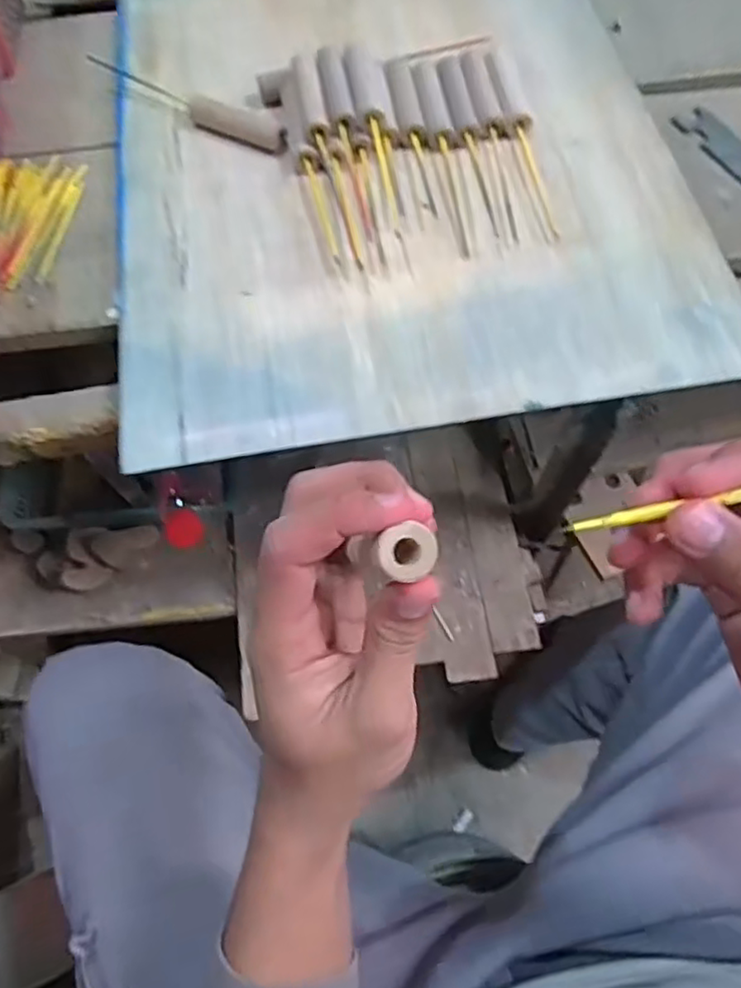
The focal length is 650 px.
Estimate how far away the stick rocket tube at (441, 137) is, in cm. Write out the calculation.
Edges: (415, 63), (470, 255)
True size ≈ 14.1 cm
Size in pixels = √((470 - 415)² + (255 - 63)²) = 200 px
Distance = focal length · true size / size in pixels = 650 · 14.1 / 200 = 45.8 cm
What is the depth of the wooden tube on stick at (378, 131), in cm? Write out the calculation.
Edges: (351, 45), (403, 242)
True size ≈ 14.2 cm
Size in pixels = √((403 - 351)² + (242 - 45)²) = 204 px
Distance = focal length · true size / size in pixels = 650 · 14.2 / 204 = 45.2 cm
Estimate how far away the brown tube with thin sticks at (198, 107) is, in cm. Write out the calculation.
Edges: (88, 60), (285, 133)
True size ≈ 16.0 cm
Size in pixels = √((285 - 88)² + (133 - 60)²) = 210 px
Distance = focal length · true size / size in pixels = 650 · 16.0 / 210 = 49.5 cm
